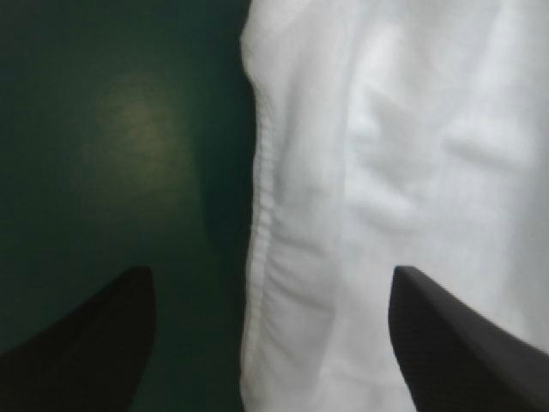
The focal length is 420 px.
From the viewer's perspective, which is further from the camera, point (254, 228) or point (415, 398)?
point (254, 228)

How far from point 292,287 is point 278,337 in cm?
2.2

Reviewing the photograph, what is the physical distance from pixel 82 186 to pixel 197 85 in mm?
55

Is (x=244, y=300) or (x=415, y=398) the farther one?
(x=244, y=300)

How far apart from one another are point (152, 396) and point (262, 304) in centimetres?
6.7

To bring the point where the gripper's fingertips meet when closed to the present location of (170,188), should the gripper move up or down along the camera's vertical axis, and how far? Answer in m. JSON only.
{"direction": "up", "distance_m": 0.030}

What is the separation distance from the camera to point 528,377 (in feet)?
0.220

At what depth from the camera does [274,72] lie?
0.134m

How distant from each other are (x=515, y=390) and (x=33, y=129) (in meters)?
0.149

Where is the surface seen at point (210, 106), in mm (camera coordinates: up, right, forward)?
(26, -20, 138)

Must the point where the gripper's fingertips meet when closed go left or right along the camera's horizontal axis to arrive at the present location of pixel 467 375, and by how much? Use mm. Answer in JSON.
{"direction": "right", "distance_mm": 34}

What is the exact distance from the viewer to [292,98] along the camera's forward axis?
135mm

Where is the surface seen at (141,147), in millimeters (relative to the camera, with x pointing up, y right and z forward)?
(13, -43, 143)

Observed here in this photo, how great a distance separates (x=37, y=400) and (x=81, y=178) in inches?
3.81

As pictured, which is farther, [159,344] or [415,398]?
[159,344]

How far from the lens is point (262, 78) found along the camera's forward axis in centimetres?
13.3

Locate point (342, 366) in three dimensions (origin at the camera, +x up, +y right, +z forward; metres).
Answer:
(-0.072, 0.029, 0.170)

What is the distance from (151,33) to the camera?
132 mm

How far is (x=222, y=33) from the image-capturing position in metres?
0.130

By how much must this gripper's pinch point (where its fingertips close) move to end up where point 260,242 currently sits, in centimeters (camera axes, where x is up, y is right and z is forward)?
(1.1, -0.5, 3.2)

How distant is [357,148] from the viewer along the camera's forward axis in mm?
148

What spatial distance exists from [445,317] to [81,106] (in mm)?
123

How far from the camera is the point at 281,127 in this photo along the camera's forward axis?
139mm

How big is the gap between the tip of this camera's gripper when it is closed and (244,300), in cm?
4.5

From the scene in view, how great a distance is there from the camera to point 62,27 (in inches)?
5.18
